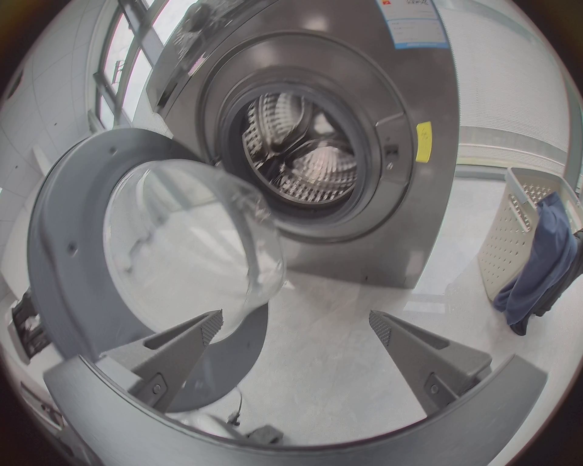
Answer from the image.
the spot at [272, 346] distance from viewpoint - 51 centimeters
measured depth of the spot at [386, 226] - 29 centimeters
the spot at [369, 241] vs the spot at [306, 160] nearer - the spot at [369, 241]
